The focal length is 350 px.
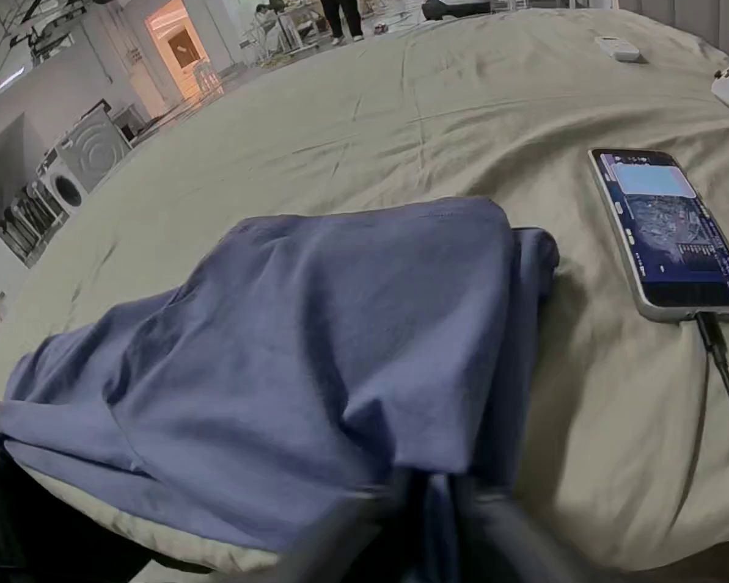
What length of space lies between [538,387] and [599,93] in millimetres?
339

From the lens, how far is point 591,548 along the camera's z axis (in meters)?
0.081

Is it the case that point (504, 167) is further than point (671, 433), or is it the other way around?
point (504, 167)

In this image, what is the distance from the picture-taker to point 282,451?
120 mm

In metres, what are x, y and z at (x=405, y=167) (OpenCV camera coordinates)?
(0.030, -0.101, 0.272)

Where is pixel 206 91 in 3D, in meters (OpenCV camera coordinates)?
(-3.085, -3.690, 5.481)

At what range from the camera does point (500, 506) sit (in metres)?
0.068

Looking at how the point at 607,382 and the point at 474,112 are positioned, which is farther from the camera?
the point at 474,112

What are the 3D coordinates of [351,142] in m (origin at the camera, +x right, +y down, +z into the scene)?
(-0.018, -0.152, 0.338)

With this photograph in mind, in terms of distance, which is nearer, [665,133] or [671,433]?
[671,433]

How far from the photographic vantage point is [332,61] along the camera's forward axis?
28.01 inches

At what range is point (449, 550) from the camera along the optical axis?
0.238 ft

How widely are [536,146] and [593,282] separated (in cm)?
13.9

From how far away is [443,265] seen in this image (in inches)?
5.21

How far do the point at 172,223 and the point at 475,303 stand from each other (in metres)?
0.394

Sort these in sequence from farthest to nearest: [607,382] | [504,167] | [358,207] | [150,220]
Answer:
[150,220] → [358,207] → [504,167] → [607,382]

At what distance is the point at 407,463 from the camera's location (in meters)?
0.096

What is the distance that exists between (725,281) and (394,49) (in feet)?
2.380

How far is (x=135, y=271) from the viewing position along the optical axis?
0.349 metres

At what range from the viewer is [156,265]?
0.332m

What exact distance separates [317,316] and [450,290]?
55mm

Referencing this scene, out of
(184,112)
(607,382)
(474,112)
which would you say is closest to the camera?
(607,382)

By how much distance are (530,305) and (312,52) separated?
5326 millimetres
